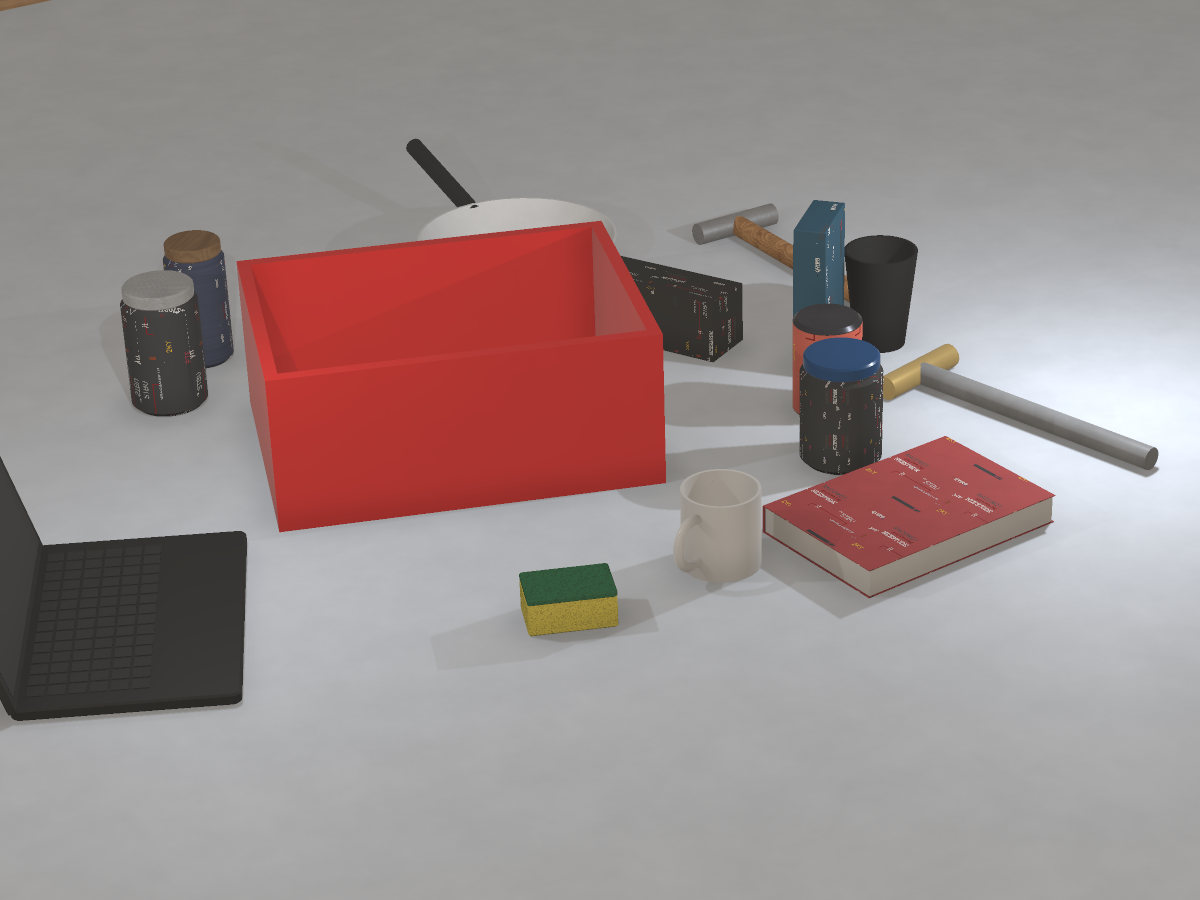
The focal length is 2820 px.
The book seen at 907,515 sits 9 ft from the camera.
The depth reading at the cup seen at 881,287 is 10 ft.
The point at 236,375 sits 10 ft from the camera.
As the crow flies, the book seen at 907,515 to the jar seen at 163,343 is 3 ft.
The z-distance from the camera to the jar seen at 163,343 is 10 ft.
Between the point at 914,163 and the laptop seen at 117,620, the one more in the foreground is the laptop seen at 117,620.
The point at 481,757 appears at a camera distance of 8 ft.
